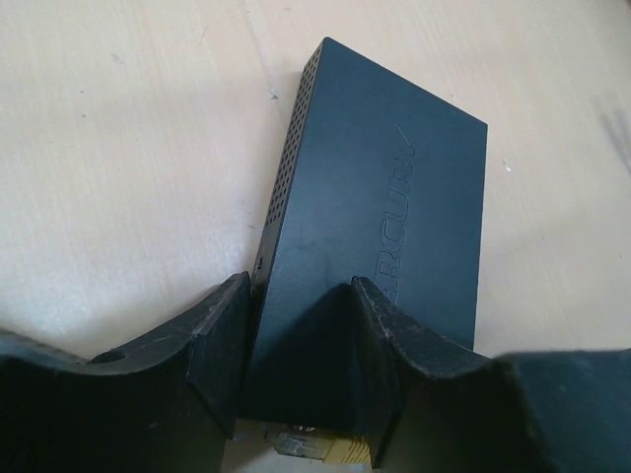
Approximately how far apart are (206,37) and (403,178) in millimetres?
109

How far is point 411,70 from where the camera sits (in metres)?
0.223

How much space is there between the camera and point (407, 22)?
230 millimetres

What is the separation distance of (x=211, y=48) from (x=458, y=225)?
0.138 m

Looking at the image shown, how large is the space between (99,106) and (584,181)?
30.3cm

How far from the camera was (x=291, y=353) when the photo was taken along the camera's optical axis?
133 millimetres

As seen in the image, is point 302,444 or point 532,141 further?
point 532,141

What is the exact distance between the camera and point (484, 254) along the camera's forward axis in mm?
218

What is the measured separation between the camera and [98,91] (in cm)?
14.9

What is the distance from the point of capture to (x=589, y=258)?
0.258m

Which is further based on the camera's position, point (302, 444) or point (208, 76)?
point (208, 76)

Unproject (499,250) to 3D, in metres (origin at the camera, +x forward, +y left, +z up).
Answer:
(0.224, -0.105, -0.005)

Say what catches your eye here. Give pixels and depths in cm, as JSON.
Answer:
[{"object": "black network switch", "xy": [375, 217], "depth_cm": 15.9}]

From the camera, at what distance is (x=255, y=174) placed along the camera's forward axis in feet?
0.558

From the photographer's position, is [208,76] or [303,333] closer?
[303,333]

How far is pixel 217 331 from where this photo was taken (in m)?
0.101

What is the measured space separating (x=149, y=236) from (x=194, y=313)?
58mm

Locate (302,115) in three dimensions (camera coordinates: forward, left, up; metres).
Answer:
(0.161, 0.007, 0.053)
